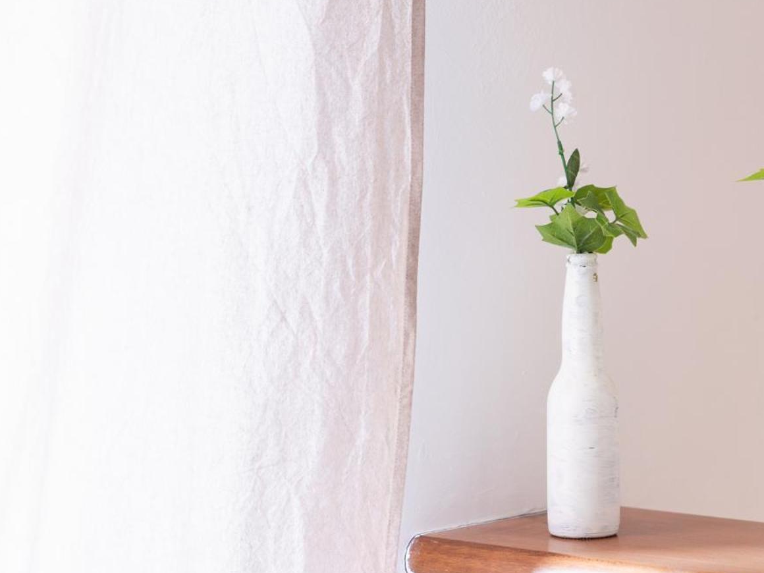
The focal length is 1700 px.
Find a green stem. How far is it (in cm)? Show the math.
Pixel: (556, 134)
Opposite edges: (549, 83), (565, 186)
Span in the image = √((565 − 549)² + (186 − 83)²) = 104 px
Real span ≈ 8.6 cm
Distance from the camera = focal length × real span ÷ span in the image = 1700 × 8.6 ÷ 104 = 140.6 cm
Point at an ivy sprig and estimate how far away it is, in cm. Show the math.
Pixel: (572, 201)
Opposite edges: (544, 74), (599, 253)
Span in the image = √((599 − 544)² + (253 − 74)²) = 187 px
Real span ≈ 15.6 cm
Distance from the camera = focal length × real span ÷ span in the image = 1700 × 15.6 ÷ 187 = 141.8 cm
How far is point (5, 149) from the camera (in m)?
1.09
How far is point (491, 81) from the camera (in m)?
1.50
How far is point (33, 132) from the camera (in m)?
1.10
